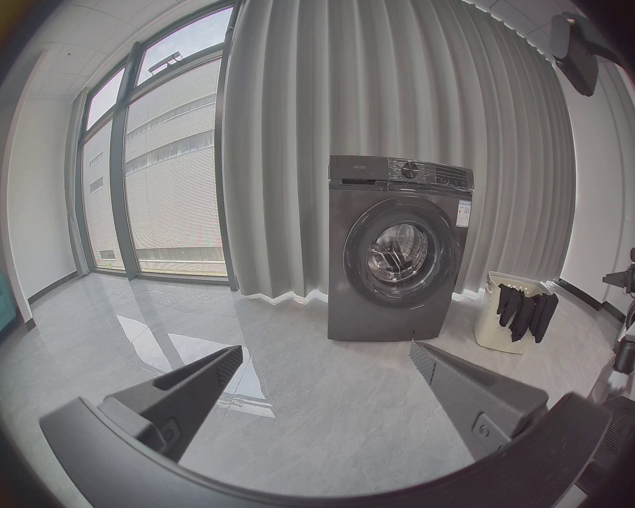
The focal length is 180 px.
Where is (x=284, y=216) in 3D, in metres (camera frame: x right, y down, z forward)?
(-0.208, -0.239, 1.104)

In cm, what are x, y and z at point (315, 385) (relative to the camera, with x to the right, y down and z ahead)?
(-1.2, 52.5, 61.3)

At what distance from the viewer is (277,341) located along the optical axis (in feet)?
2.805

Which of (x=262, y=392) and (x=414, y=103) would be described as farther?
(x=414, y=103)

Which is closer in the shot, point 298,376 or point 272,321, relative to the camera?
point 298,376

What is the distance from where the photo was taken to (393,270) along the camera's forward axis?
2.553ft

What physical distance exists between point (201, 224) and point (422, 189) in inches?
64.18

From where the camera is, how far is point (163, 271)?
5.172 feet

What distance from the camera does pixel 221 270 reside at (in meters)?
1.540

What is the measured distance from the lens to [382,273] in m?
0.790

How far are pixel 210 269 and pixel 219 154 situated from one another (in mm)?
1045

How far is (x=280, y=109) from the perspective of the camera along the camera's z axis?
87.4 centimetres

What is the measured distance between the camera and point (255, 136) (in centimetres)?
91.9

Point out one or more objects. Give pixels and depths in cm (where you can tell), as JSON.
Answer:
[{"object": "laundry basket", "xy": [489, 323]}, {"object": "washing machine", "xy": [398, 269], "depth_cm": 77.0}, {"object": "clothes", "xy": [525, 310]}]

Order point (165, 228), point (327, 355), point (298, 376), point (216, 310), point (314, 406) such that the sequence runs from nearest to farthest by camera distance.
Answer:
1. point (314, 406)
2. point (298, 376)
3. point (327, 355)
4. point (216, 310)
5. point (165, 228)

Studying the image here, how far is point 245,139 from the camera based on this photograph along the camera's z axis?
3.134ft

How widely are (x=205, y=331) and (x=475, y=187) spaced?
195.2 cm

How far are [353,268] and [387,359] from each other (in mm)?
469
